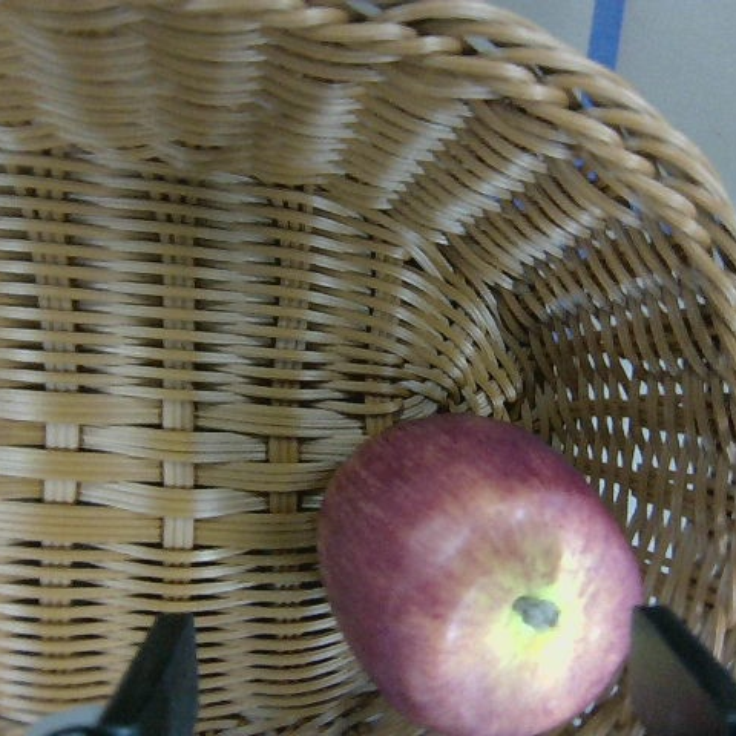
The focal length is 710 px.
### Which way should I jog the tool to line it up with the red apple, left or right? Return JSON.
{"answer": "right"}

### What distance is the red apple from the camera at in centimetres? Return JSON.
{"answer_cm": 15.5}

